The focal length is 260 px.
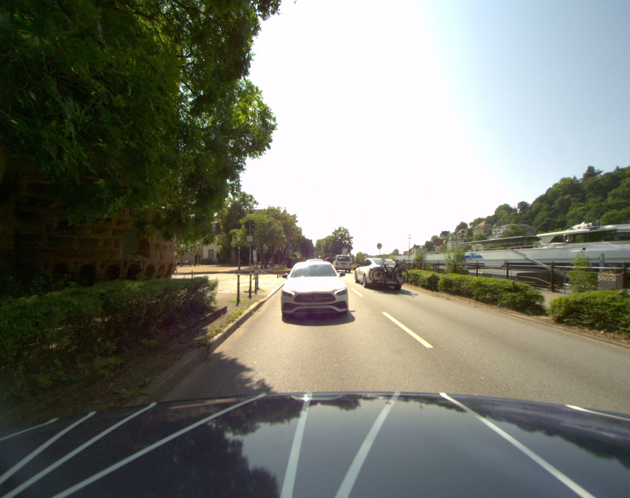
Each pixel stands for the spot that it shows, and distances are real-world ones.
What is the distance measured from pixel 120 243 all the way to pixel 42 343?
9.04m

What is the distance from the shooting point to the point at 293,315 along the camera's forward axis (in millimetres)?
6433

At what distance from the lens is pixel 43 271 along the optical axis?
8.17 metres

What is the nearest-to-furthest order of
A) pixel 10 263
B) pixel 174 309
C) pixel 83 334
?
pixel 83 334, pixel 174 309, pixel 10 263

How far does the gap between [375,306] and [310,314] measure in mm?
3254

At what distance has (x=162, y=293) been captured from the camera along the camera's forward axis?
4342 millimetres

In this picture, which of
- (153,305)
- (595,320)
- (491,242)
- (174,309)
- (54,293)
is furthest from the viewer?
(491,242)

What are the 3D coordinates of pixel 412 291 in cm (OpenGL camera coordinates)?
(514, -228, -1376)

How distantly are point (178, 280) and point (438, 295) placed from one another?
1840 cm

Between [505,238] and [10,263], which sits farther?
[505,238]

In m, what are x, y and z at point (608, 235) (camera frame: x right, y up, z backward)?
(25.55, 1.13, -23.31)

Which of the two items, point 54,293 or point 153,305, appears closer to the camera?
point 153,305

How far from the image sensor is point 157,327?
4.06 meters

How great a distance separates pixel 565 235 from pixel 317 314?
1064 inches

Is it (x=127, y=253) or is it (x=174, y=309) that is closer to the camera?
(x=174, y=309)

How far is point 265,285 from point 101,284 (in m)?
8.19

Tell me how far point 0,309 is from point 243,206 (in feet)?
158

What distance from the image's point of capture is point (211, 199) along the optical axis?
4.95 meters

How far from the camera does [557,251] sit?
67.9 feet

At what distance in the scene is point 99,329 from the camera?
9.52 ft

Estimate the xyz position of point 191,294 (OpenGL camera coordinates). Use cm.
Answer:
(-251, -92, -516)

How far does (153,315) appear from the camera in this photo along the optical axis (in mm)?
3742

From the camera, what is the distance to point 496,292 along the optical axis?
842 cm
